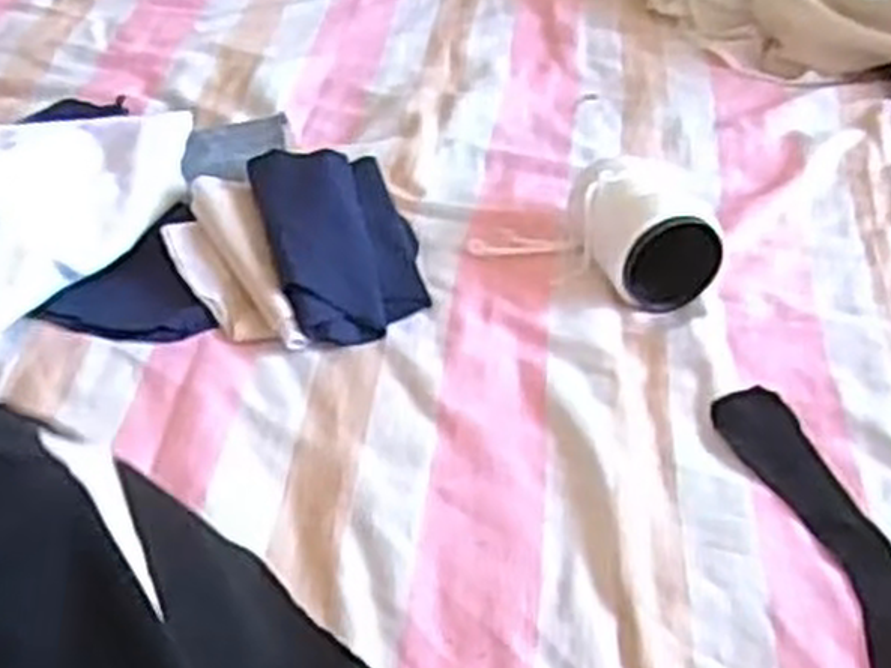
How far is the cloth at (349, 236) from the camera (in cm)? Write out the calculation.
Edges: (313, 151), (371, 341)
Real span ≈ 11.8 cm
Apparent span = √((371 − 313)² + (341 − 151)²) = 199 px
Focal length ≈ 1180 px
Depth = focal length × real span ÷ apparent span = 1180 × 11.8 ÷ 199 = 70.0 cm
